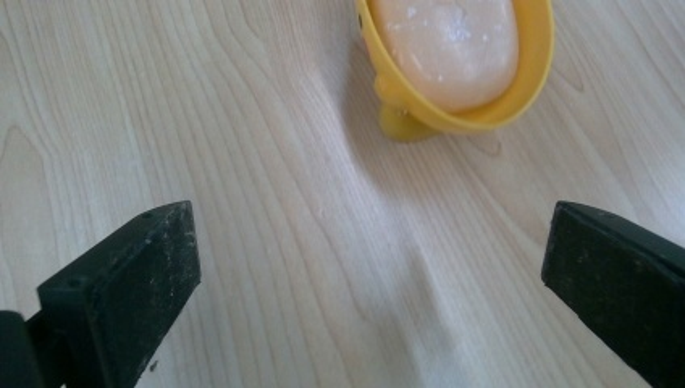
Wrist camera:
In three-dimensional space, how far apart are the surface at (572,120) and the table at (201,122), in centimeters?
19.5 cm.
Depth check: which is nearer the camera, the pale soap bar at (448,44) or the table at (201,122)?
The pale soap bar.
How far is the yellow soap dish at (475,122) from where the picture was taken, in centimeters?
13.9 cm.
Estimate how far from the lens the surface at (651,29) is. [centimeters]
20.3 cm.
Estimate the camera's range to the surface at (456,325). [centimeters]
15.6 cm.
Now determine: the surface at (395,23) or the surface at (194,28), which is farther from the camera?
The surface at (194,28).
